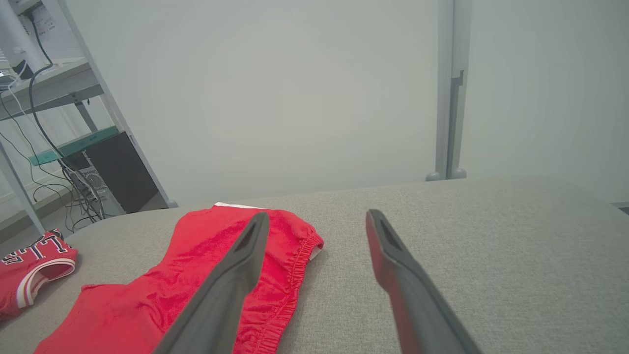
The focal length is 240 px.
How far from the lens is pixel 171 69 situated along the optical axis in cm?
65.7

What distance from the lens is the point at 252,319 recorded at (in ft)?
0.701

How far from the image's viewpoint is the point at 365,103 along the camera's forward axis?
63.5 cm

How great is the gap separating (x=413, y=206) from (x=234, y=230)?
0.889ft

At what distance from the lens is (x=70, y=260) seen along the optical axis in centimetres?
37.7

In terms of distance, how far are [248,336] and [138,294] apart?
0.181 metres

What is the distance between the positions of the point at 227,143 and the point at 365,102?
42.3cm

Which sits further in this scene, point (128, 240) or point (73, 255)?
point (128, 240)

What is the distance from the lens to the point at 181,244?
363 mm

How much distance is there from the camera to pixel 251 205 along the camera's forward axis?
0.482 meters

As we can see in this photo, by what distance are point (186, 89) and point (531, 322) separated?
0.811 m

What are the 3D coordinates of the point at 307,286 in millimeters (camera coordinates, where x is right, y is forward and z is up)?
(-6, 268, -123)

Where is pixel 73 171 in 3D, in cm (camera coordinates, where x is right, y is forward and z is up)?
(-103.5, 100.9, 1.9)

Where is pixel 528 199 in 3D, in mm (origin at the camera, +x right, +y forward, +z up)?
(311, 343, -34)

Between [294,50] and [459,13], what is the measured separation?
15.21 inches

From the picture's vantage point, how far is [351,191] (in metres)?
0.447

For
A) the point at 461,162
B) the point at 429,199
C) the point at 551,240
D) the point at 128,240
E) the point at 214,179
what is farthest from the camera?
the point at 214,179

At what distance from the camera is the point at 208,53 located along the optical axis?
62.7 cm

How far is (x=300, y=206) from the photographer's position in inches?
16.91

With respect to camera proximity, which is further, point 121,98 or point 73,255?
point 121,98

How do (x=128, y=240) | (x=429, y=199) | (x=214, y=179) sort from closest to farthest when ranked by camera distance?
(x=429, y=199), (x=128, y=240), (x=214, y=179)

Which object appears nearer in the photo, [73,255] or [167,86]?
[73,255]

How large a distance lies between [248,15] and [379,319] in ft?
2.188
